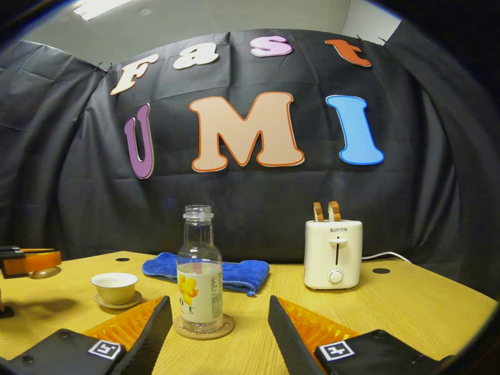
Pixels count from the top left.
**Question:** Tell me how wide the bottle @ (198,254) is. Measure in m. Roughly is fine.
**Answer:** My estimate is 0.06 meters.

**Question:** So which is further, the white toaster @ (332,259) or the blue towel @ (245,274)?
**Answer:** The blue towel, it's more distant.

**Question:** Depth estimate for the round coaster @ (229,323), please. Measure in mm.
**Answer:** It's roughly 283 millimeters from the lens.

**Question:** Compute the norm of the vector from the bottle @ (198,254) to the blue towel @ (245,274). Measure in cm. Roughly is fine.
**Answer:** 24 centimeters or so.

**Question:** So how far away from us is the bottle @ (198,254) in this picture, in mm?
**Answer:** Somewhere near 250 millimeters.

